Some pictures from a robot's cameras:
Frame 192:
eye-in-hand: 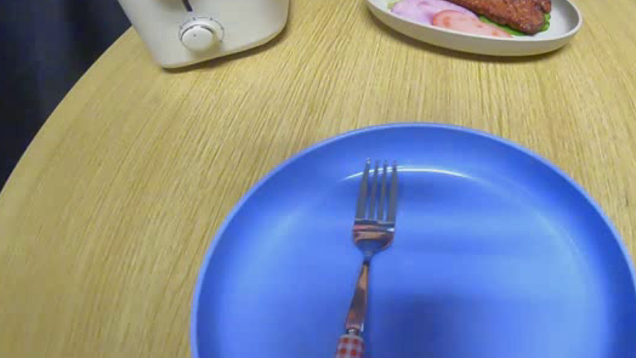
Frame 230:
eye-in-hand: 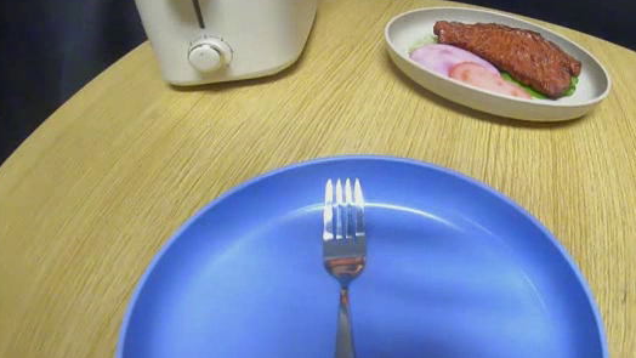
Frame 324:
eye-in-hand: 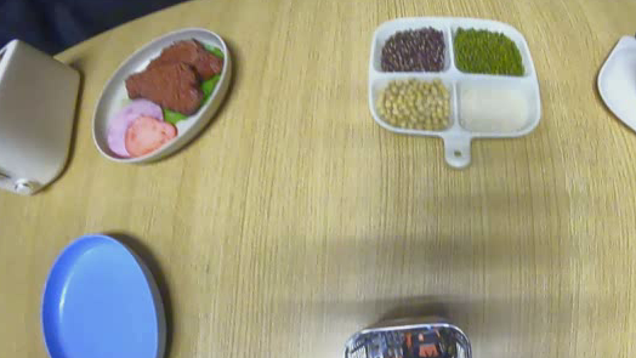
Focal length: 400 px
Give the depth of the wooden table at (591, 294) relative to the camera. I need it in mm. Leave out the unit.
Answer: 247
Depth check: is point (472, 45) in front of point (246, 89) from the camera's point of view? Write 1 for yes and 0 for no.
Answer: 1
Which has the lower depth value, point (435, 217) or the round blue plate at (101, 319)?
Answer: point (435, 217)
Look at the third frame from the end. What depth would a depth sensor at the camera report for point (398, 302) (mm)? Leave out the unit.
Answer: 172
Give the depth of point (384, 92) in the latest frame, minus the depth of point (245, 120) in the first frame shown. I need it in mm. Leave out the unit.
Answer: 70
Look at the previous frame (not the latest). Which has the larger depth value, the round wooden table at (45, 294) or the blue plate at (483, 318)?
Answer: round wooden table
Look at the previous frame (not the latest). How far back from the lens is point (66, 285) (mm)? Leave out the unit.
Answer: 200
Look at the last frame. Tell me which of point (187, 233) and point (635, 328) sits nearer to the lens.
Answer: point (635, 328)
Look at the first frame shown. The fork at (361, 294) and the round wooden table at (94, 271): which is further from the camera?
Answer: round wooden table
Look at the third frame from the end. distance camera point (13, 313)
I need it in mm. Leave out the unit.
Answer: 221
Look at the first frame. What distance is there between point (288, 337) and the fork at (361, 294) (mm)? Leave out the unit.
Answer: 42
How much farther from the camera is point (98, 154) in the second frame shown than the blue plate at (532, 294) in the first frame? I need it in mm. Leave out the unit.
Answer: 126
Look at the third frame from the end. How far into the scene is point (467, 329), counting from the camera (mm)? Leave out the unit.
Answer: 158
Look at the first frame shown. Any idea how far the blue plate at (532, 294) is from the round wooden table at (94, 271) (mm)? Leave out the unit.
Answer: 259
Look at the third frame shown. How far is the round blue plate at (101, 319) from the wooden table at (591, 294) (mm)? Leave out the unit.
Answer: 484
